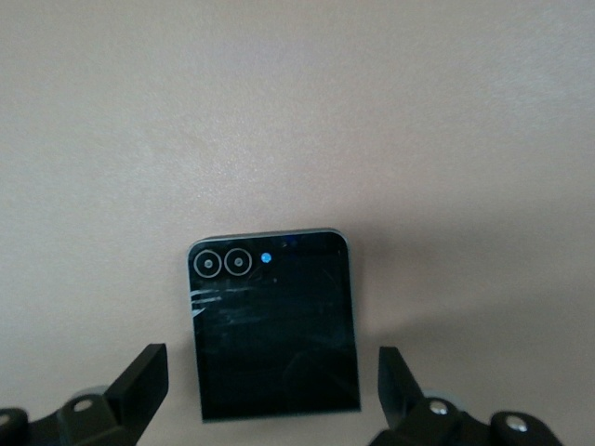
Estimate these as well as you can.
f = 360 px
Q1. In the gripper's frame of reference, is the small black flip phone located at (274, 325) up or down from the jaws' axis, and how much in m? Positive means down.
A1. -0.015

